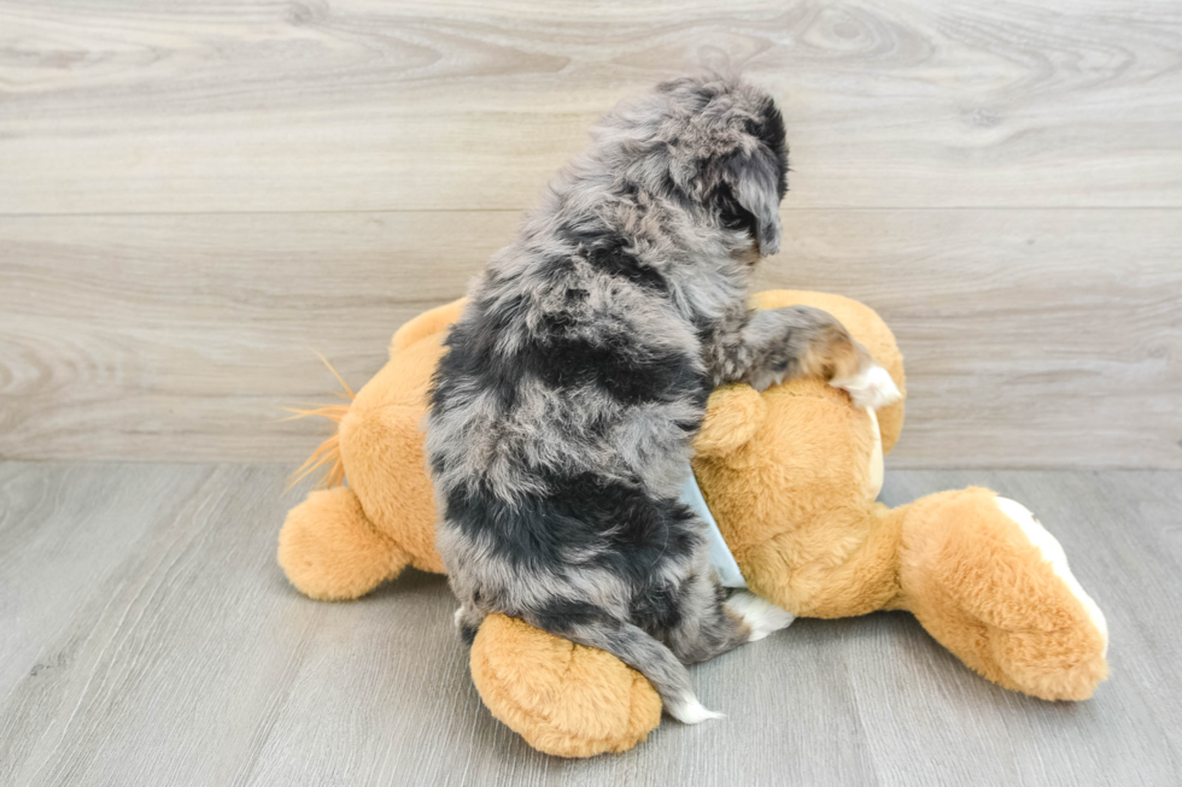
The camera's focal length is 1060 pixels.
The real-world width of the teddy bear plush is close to 23.5cm.
